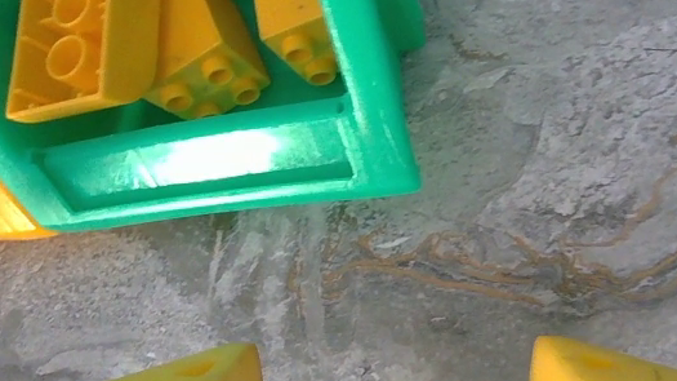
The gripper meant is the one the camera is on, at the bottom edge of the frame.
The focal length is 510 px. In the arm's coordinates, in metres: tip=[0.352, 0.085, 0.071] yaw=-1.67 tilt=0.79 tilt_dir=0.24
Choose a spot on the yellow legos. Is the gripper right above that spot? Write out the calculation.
Yellow legos: at (75, 7)
Where the gripper would land: (457, 350)
Error right in the image ≈ -0.091 m
Error up in the image ≈ 0.094 m
Image right, in the arm's axes = (cos(yaw), sin(yaw)) = (cos(-1.67), sin(-1.67)) = (-0.099, -0.995)
Image up, in the arm's axes = (-sin(yaw), cos(yaw)) = (0.995, -0.099)
Move = error right · image right + error up · image up = -0.091 · (-0.099, -0.995) + 0.094 · (0.995, -0.099) = (0.103, 0.081) m
Target = tip + move = (0.352, 0.085) + (0.103, 0.081) = (0.455, 0.166) m
Distance to move = √(0.103² + 0.081²) = 0.131 m
Lined up (within 0.02 m)? 0.131 ≥ 0.02, so no
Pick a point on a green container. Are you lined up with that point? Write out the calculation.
Green container: at (363, 20)
Where the gripper would land: (457, 350)
Error right in the image ≈ -0.002 m
Error up in the image ≈ 0.066 m
Image right, in the arm's axes = (cos(yaw), sin(yaw)) = (cos(-1.67), sin(-1.67)) = (-0.099, -0.995)
Image up, in the arm's axes = (-sin(yaw), cos(yaw)) = (0.995, -0.099)
Move = error right · image right + error up · image up = -0.002 · (-0.099, -0.995) + 0.066 · (0.995, -0.099) = (0.066, -0.005) m
Target = tip + move = (0.352, 0.085) + (0.066, -0.005) = (0.418, 0.080) m
Distance to move = √(0.066² + (-0.005)²) = 0.066 m
Lined up (within 0.02 m)? 0.066 ≥ 0.02, so no
